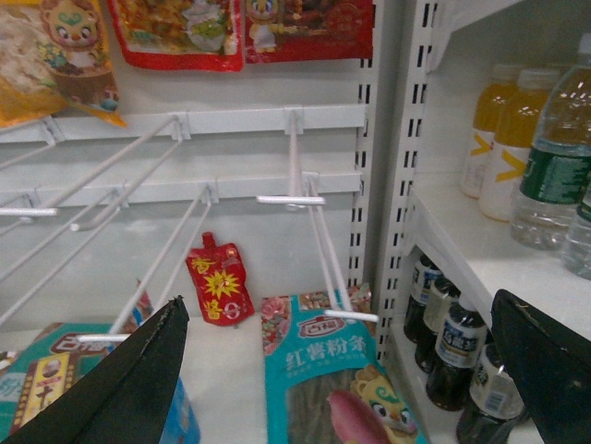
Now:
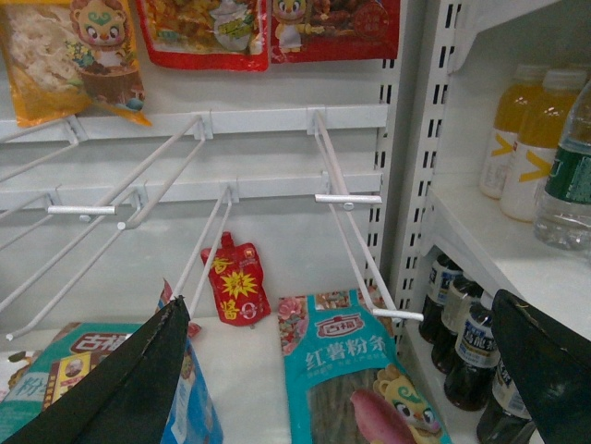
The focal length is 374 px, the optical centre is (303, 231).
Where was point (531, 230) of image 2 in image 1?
[507, 230]
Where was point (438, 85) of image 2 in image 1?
[416, 85]
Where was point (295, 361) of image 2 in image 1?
[276, 361]
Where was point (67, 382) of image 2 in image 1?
[44, 382]
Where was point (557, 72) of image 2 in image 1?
[530, 72]
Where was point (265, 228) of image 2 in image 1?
[247, 228]
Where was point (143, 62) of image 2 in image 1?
[117, 62]
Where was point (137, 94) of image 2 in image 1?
[111, 95]
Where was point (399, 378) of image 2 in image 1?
[377, 378]
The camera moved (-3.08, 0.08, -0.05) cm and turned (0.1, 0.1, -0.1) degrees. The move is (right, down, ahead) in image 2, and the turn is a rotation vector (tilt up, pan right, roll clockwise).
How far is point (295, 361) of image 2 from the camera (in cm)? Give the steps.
In image 1: (276, 361)
Lens distortion: small
Corrected for the turn = (276, 361) rotated by (-0.1, -0.1, 0.1) degrees = (275, 362)
Disparity in x = 275 - 295 = -20 px
Pixels from centre = 275 - 303 = -28 px
Depth = (focal length * move right - pixels from centre * move ahead) / disparity = (374 * (-3.08) - (-28) * (-0.05)) / (-20) = (-1151.92 - 1.4) / (-20) = -1153.32 / (-20) = 57.7 cm
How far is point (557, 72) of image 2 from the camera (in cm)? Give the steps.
In image 1: (530, 72)
Lens distortion: small
Corrected for the turn = (530, 72) rotated by (-0.1, -0.1, 0.1) degrees = (529, 73)
Disparity in x = 529 - 557 = -28 px
Pixels from centre = 529 - 303 = 226 px
Depth = (focal length * move right - pixels from centre * move ahead) / disparity = (374 * (-3.08) - 226 * (-0.05)) / (-28) = (-1151.92 - (-11.3)) / (-28) = -1140.62 / (-28) = 40.7 cm
